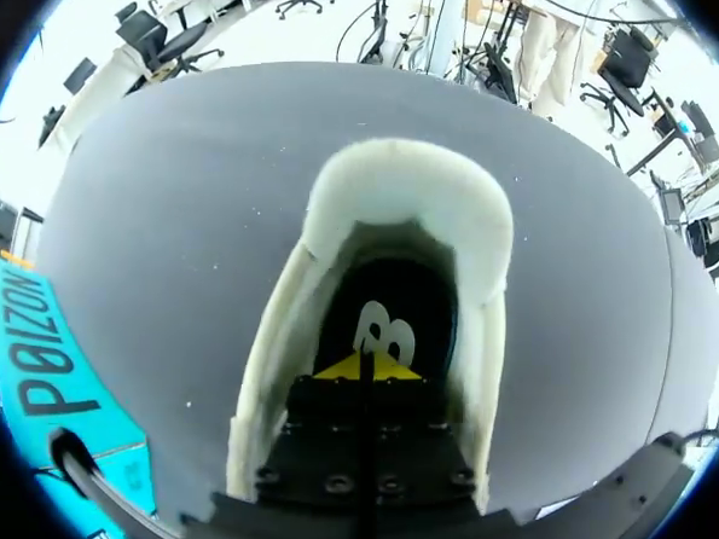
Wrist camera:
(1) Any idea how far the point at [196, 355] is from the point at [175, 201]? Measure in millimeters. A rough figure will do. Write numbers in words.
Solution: One hundred thirty-four millimetres
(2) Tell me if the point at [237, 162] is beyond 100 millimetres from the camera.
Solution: Yes
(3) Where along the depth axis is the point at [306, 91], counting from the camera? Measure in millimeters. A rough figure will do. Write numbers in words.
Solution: One hundred ninety-nine millimetres
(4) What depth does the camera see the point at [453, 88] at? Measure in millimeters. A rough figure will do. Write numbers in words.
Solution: One hundred ninety-six millimetres
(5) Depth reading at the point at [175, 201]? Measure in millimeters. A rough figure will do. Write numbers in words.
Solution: One hundred seventy-eight millimetres
